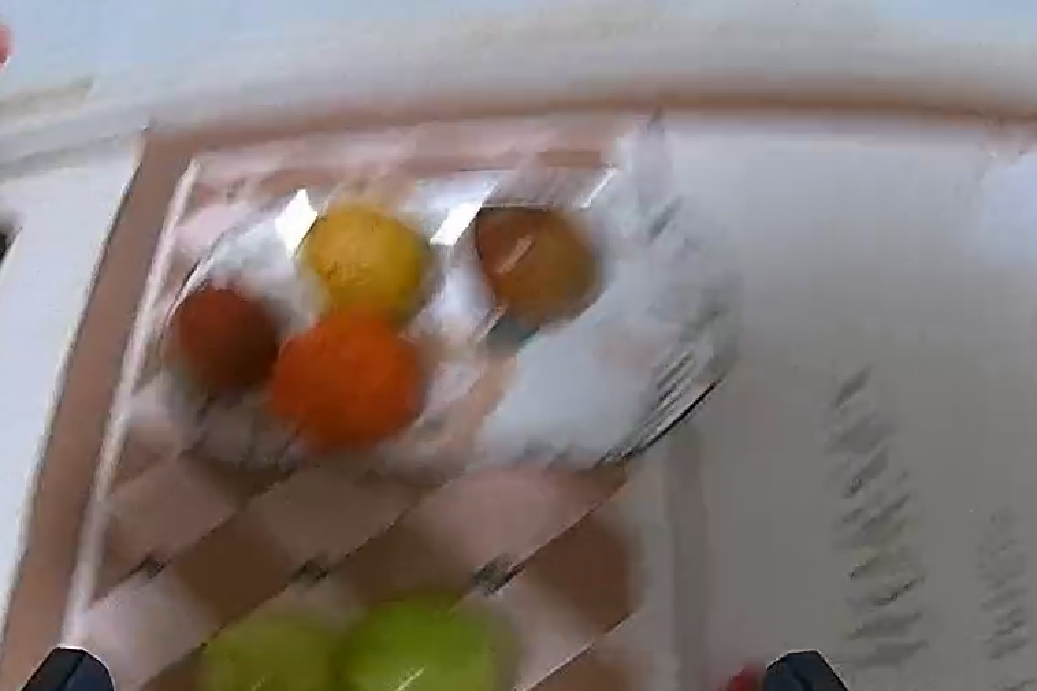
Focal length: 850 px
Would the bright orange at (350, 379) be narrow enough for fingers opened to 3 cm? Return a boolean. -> False
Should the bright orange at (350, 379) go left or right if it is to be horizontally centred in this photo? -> Right.
